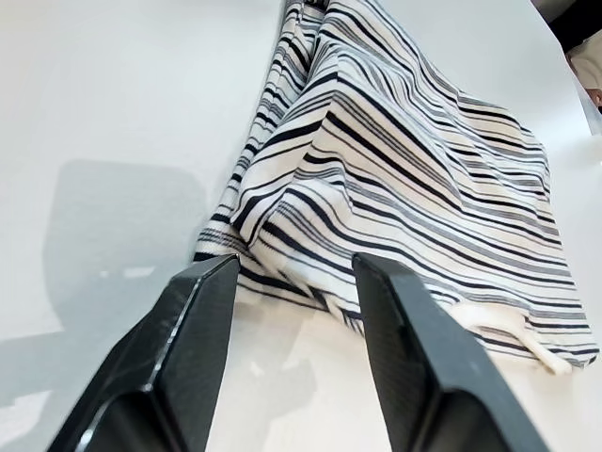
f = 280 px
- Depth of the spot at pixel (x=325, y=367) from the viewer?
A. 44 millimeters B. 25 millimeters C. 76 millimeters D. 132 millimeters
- D
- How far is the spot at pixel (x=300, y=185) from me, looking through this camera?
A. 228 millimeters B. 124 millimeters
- B
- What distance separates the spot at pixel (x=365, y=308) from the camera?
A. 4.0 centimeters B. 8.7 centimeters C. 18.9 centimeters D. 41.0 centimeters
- B
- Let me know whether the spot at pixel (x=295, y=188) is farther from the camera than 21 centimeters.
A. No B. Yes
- A
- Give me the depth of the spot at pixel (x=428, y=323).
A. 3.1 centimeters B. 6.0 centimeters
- B
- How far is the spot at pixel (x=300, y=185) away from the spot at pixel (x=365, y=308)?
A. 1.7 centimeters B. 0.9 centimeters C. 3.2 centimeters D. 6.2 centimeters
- D
